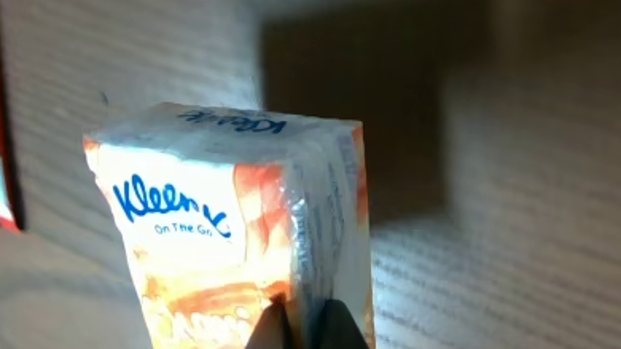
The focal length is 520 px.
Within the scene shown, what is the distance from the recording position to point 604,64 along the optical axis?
4.75 inches

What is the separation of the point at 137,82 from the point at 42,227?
0.072 metres

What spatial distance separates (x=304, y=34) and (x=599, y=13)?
6.9cm

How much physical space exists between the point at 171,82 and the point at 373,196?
68mm

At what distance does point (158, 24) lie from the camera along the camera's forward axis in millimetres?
144

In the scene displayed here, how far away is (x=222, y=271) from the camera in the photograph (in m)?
0.095

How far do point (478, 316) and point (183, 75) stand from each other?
0.111m

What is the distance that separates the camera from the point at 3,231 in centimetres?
19.0

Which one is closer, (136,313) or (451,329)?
(451,329)

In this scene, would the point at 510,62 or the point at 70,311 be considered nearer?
the point at 510,62

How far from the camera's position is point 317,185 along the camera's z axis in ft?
0.299

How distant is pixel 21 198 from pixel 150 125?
0.355ft

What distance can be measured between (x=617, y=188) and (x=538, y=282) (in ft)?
0.107

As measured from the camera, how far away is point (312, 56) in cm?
13.7

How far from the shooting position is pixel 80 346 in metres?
0.202

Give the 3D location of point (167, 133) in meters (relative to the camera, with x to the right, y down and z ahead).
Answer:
(-0.027, -0.008, 0.098)

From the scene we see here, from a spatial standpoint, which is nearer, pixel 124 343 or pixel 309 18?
pixel 309 18

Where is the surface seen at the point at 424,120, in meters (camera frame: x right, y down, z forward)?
(0.030, -0.014, 0.136)

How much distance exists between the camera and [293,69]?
0.139 meters

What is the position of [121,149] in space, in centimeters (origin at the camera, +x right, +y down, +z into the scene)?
(-3.4, -0.5, 9.3)

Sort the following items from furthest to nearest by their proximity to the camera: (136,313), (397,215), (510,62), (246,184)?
(136,313) > (397,215) > (510,62) > (246,184)

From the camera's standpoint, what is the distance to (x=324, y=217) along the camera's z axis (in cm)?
9.5

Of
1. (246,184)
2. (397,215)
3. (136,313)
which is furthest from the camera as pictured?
(136,313)
